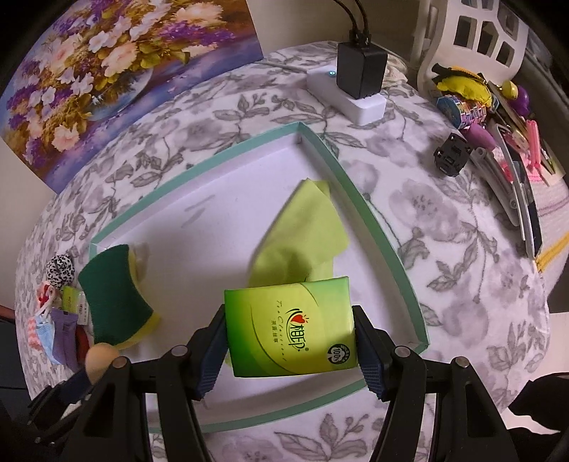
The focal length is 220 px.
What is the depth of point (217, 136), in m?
0.24
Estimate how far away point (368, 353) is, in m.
0.08
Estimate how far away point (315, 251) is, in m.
0.16
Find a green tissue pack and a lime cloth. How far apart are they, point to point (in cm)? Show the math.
Green tissue pack: pixel (290, 327), depth ≈ 9.5 cm
Lime cloth: pixel (302, 238), depth ≈ 16.1 cm
Gap in the image plane ≈ 4.5 cm
Depth gap = 16.1 - 9.5 = 6.6 cm
Straight-line distance = √(gap in the image plane² + depth gap²) = √(4.5² + 6.6²) = 8.0 cm
